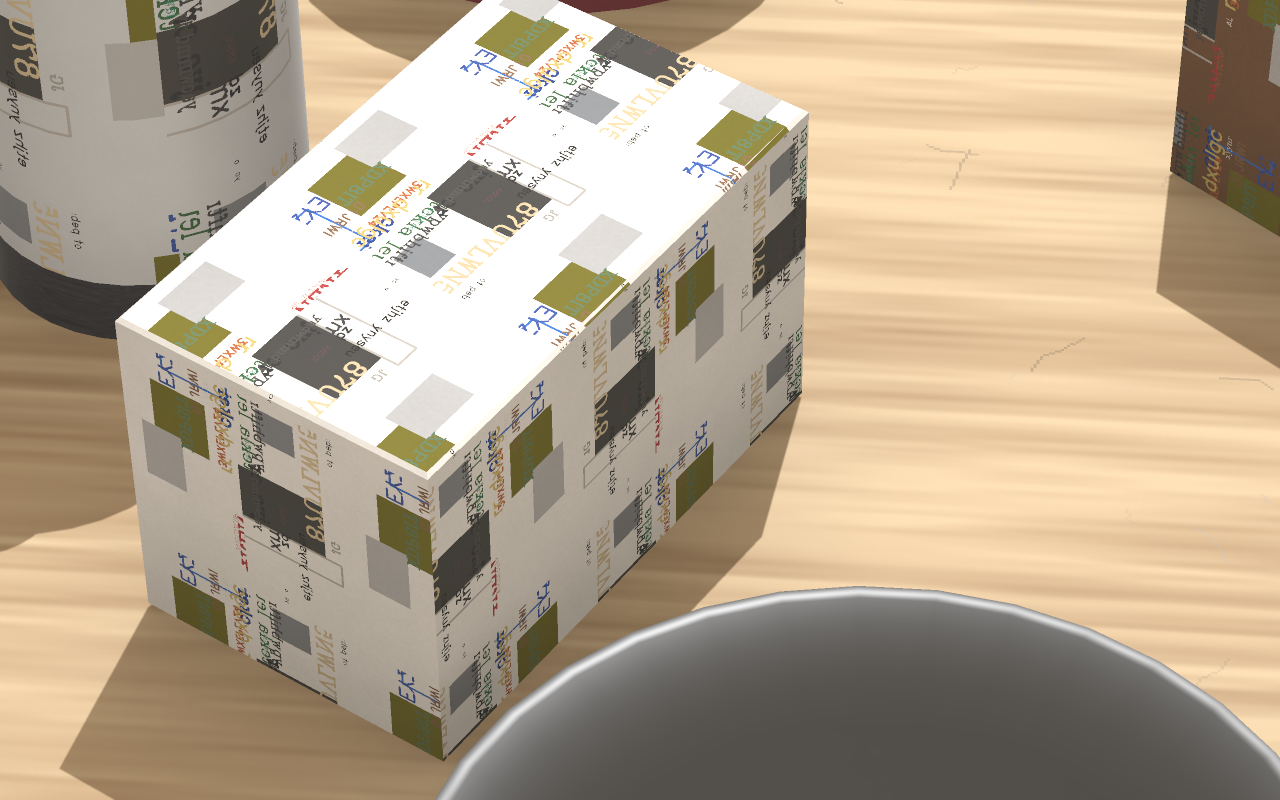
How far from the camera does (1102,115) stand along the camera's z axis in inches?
37.31

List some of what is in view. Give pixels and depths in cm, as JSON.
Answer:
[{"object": "box", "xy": [467, 362], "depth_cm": 78.9}]

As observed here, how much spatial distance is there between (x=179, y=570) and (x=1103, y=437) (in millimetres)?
182

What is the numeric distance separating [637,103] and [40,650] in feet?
0.49

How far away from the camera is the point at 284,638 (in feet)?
2.71

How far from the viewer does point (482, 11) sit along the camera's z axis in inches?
33.76

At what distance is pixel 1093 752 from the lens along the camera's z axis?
804mm

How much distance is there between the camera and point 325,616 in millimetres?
814

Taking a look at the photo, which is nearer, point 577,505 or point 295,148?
point 577,505

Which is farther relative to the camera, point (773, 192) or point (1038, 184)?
point (1038, 184)

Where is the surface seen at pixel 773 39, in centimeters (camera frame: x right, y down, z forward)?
(2.8, -7.7, 96.6)

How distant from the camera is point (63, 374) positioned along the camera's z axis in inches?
35.19

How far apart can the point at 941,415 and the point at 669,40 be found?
12.6 centimetres

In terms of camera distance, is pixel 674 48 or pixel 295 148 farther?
pixel 674 48

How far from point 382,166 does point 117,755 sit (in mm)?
117

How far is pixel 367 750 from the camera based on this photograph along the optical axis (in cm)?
82.2

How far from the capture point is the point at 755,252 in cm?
84.3

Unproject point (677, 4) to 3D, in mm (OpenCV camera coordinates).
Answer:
(8, -85, 975)
